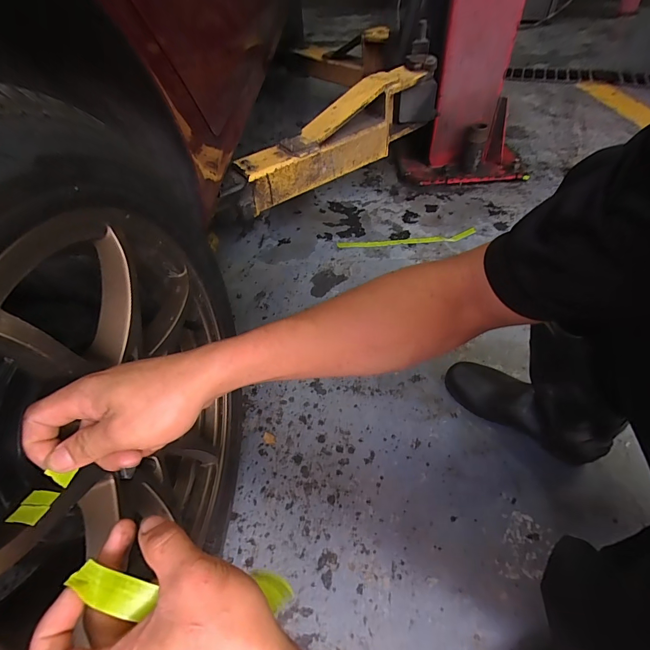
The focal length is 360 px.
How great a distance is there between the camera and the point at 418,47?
0.938 metres

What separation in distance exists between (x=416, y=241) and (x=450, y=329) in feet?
2.327

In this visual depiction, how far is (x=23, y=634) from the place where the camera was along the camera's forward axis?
32.2cm

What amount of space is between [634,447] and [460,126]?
3.037ft

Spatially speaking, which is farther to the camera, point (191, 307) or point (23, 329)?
point (191, 307)

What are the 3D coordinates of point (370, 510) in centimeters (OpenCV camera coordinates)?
(7.2, 29.4, 56.7)

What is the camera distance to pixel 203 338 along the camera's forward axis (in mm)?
530

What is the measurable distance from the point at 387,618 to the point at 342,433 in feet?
0.874

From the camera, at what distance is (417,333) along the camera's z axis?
0.301 m

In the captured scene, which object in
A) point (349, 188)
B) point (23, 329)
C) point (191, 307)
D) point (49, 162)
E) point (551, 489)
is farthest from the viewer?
point (349, 188)

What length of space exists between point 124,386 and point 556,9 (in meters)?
2.818

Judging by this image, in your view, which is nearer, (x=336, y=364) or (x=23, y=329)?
(x=23, y=329)

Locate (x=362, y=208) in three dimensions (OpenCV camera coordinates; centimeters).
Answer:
(11.5, -35.6, 108.9)

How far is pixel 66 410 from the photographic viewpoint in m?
0.246

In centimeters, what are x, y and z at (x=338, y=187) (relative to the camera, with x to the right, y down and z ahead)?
(4.1, -43.6, 113.4)

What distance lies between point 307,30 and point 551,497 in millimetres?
2505

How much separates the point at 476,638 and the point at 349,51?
5.355 ft

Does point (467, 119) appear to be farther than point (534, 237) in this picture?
Yes

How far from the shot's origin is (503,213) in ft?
3.352

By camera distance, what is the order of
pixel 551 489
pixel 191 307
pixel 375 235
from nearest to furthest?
pixel 191 307 → pixel 551 489 → pixel 375 235

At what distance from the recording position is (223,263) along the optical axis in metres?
0.955

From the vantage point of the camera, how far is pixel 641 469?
1.899 feet

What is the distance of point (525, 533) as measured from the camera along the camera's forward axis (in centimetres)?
53.3
